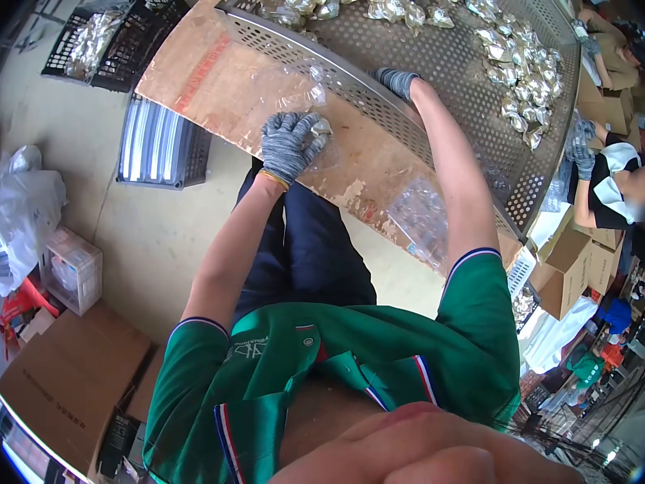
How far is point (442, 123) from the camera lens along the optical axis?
0.294 meters

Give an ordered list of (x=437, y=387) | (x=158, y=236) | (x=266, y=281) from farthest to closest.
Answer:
(x=158, y=236), (x=266, y=281), (x=437, y=387)

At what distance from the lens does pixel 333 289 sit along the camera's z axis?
51.5 cm

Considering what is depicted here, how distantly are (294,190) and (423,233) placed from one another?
0.304 meters

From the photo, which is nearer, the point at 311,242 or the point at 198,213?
the point at 311,242

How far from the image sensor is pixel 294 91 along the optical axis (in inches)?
16.85

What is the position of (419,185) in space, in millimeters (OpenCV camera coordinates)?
(217, -127, 518)

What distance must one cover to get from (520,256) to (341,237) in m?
1.239

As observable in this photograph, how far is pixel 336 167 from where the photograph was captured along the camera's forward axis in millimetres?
495

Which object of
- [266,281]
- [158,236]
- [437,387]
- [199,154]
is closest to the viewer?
[437,387]

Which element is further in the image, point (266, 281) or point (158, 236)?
point (158, 236)

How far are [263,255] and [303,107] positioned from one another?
0.296m

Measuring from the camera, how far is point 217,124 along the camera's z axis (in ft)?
1.422

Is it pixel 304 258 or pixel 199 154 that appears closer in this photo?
pixel 304 258

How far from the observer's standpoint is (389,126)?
44.2 cm

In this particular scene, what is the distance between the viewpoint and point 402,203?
528mm

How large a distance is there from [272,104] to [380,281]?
3.266 ft

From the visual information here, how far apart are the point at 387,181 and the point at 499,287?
1.170ft

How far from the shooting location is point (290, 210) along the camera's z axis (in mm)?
535

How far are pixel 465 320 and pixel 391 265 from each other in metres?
0.970

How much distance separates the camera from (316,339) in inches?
10.46

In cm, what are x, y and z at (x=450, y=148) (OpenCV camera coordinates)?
(17.1, -12.7, 28.6)

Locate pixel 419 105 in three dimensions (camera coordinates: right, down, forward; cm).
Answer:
(15.1, -21.6, 32.8)
